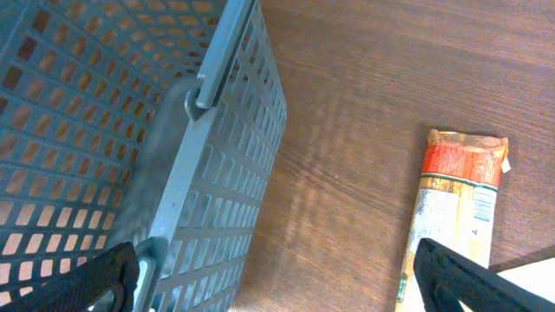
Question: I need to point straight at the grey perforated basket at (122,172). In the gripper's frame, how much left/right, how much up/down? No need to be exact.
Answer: 0.25 m left, then 0.15 m down

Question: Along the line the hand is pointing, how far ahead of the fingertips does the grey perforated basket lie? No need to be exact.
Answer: about 0.32 m

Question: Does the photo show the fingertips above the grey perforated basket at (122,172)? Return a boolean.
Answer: false

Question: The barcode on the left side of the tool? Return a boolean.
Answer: false

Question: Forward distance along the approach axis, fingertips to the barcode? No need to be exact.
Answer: about 0.21 m

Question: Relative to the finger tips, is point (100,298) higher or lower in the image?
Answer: lower

